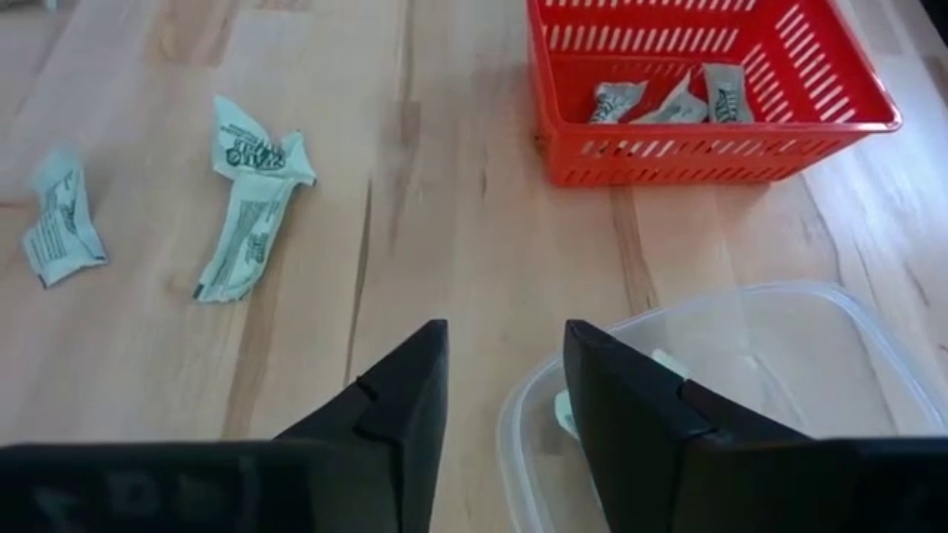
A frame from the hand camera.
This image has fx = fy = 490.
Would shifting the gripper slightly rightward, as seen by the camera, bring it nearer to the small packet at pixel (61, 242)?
No.
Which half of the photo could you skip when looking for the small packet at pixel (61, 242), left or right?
Right.
